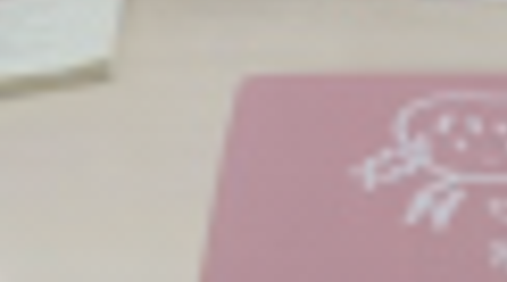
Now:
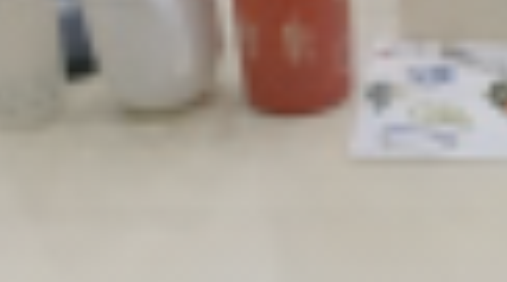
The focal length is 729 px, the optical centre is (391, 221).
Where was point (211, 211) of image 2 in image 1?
[334, 13]
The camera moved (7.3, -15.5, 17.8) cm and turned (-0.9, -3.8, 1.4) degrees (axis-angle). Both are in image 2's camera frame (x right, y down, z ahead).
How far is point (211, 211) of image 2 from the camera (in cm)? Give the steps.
Match in image 1: (334, 13)
Lens distortion: too large to triangulate
Estimated depth ≈ 33.6 cm
